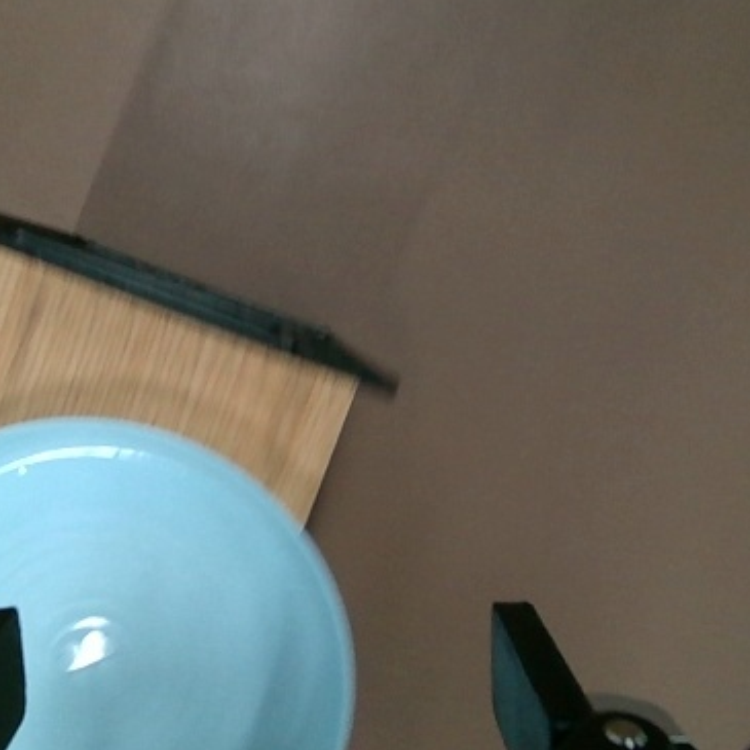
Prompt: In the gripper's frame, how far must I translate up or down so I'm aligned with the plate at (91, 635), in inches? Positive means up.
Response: -2

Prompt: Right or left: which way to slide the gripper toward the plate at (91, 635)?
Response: left

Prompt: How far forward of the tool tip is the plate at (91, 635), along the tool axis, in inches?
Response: 4

